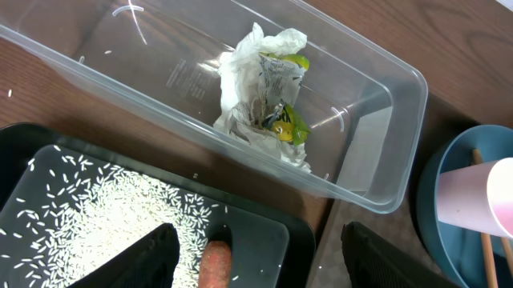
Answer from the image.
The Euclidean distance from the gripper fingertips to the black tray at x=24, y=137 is 8.7 inches.
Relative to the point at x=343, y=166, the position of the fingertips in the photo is lower.
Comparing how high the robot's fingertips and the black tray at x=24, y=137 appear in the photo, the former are lower.
